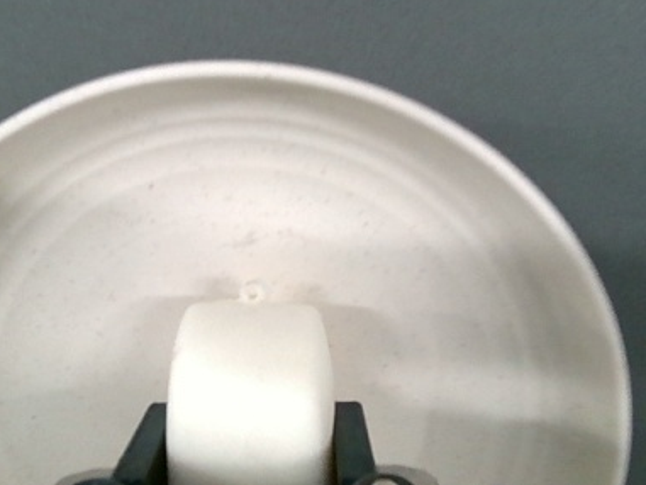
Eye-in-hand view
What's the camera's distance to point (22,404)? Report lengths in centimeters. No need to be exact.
18 centimeters.

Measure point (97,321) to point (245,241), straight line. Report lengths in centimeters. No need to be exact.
5 centimeters.

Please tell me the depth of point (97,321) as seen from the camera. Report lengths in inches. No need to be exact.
7 inches.

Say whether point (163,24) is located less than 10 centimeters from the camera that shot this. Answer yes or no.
No.

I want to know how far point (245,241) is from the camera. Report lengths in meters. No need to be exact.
0.18 meters.

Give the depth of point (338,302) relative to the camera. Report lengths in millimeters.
185 millimeters.

